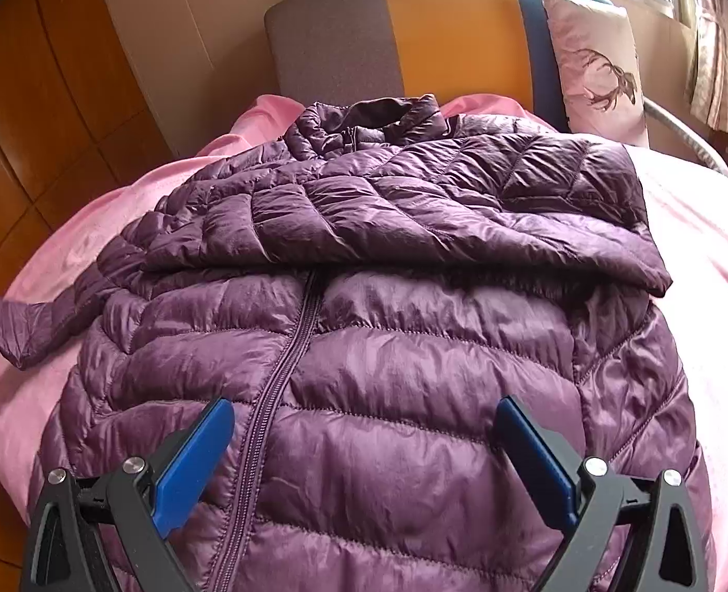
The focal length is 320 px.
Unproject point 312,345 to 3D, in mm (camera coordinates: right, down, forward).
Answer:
(-25, 24, 151)

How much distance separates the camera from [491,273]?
0.168 meters

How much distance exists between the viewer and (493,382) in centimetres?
12.2

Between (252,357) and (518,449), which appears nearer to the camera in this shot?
(518,449)

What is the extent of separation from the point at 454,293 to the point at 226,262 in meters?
0.147

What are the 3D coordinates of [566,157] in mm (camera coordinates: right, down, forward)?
(162, -113, 199)

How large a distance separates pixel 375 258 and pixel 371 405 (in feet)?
0.284

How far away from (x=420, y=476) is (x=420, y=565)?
0.114ft

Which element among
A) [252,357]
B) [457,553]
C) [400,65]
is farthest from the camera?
[400,65]

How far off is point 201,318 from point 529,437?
0.608ft

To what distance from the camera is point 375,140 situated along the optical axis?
28.2 cm

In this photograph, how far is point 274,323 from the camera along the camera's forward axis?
0.555ft

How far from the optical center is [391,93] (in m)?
0.739

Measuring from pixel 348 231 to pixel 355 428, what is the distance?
0.357ft

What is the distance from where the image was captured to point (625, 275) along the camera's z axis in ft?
0.445

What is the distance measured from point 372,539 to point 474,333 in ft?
0.335

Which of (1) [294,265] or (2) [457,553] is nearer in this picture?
(2) [457,553]

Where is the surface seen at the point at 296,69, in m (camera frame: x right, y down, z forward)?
(-0.187, -0.630, 0.700)

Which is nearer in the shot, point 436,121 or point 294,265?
point 294,265

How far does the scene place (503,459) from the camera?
0.102 metres

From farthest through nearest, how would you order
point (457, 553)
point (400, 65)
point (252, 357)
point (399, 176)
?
point (400, 65) > point (399, 176) > point (252, 357) > point (457, 553)

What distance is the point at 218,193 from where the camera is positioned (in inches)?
10.09

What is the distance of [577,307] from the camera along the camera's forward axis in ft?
0.485
